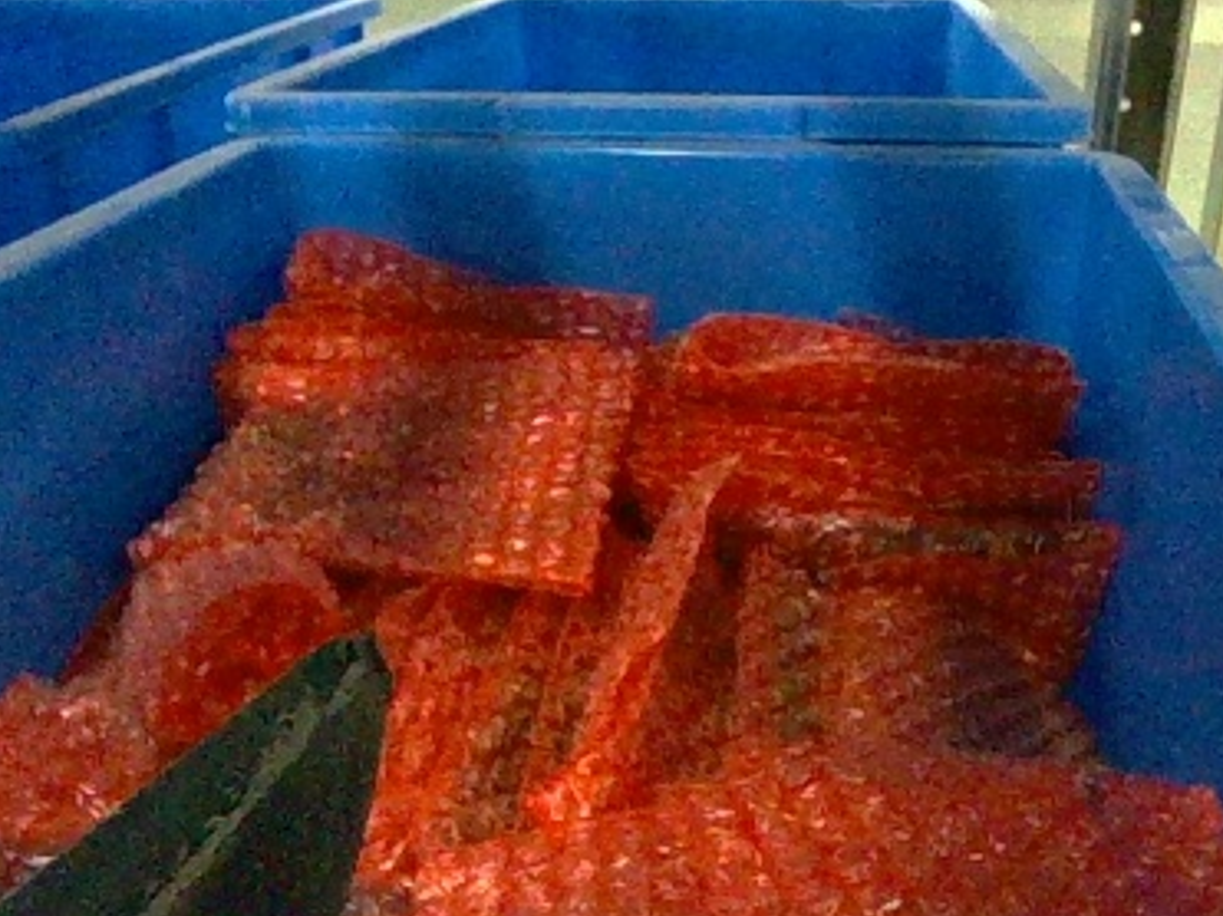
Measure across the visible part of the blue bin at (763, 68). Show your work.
Actual size ≈ 34.7 cm
Edge pixels: (311, 64), (1056, 72)
Size in pixels = sqrt((1056 - 311)^2 + (72 - 64)^2) = 745 px
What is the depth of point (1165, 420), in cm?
36.3
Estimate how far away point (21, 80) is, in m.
0.968
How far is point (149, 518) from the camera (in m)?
0.426
